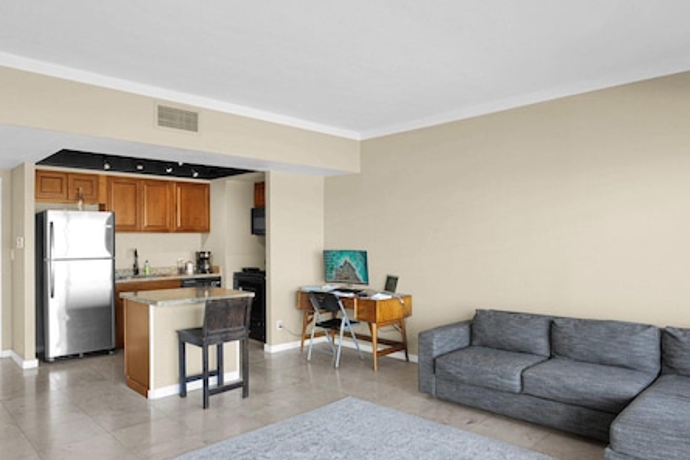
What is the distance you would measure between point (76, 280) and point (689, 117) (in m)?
6.00

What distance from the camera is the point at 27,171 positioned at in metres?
5.10

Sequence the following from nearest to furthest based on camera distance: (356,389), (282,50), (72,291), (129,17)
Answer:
(129,17) < (282,50) < (356,389) < (72,291)

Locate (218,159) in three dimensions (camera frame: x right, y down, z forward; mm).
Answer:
(-1249, -690, 4837)

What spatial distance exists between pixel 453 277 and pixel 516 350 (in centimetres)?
113

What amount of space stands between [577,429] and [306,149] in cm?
365

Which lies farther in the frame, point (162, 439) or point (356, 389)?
point (356, 389)

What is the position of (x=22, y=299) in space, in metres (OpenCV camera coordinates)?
(-3.44, 0.74, 5.16)

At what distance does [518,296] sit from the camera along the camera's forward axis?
4.51 metres

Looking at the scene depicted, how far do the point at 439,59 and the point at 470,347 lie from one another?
241 cm

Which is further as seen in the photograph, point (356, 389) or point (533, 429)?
point (356, 389)

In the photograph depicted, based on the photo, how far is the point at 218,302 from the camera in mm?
3875

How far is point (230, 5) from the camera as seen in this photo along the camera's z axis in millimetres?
2728

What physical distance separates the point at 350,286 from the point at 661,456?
3.88m

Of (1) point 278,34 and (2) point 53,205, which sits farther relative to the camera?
(2) point 53,205

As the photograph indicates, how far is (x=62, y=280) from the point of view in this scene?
5.39 m

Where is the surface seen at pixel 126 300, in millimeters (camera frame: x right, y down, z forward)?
(-2018, 658, 4474)

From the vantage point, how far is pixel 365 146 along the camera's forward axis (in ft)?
19.4

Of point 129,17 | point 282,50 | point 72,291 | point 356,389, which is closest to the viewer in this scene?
point 129,17

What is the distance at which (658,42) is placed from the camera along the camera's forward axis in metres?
3.33

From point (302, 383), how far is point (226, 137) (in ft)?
7.91

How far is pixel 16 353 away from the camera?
5.37 m

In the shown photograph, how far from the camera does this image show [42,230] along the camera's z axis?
5510 millimetres
